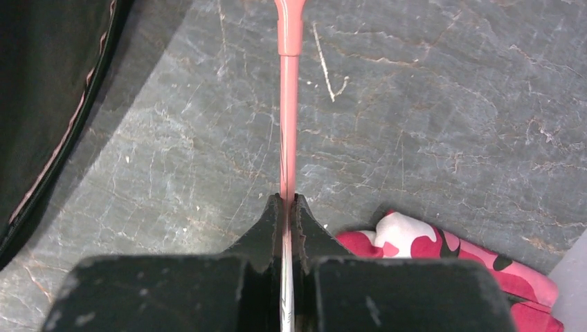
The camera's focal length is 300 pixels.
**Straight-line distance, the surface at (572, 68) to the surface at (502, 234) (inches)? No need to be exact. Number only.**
7

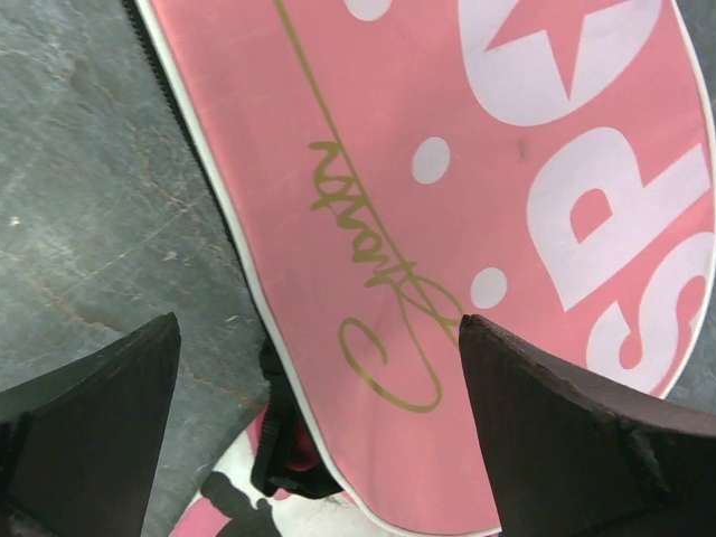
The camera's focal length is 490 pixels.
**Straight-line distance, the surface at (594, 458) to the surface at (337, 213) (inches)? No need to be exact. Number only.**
5

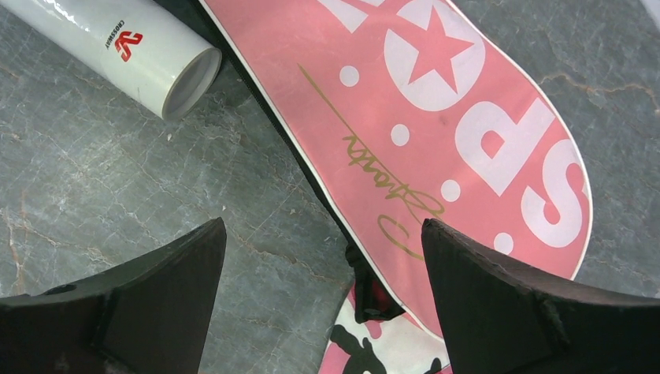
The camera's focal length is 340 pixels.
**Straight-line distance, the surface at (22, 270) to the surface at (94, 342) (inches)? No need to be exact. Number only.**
11

